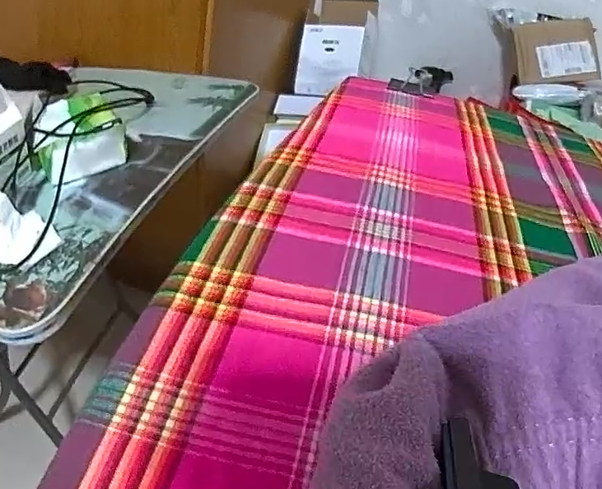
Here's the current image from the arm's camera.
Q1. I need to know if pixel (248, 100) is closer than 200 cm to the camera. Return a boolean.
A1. True

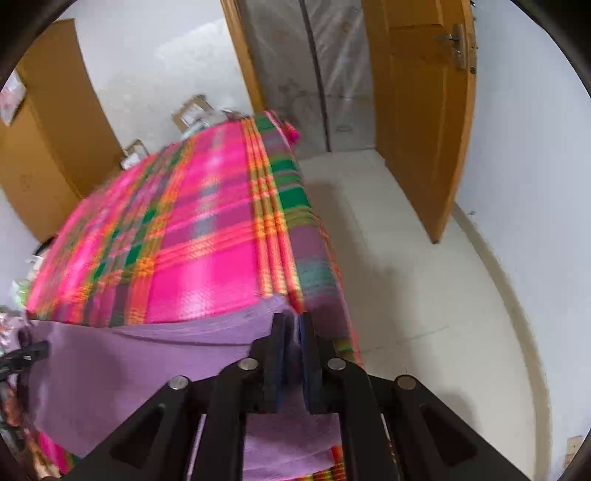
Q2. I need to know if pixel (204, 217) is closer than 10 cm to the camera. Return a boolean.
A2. False

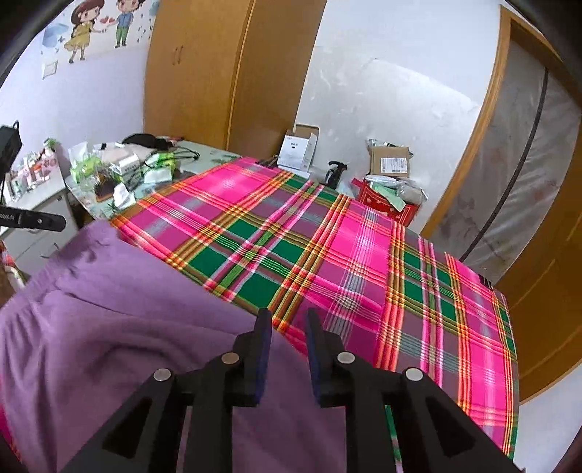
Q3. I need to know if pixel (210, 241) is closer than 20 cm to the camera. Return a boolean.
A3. False

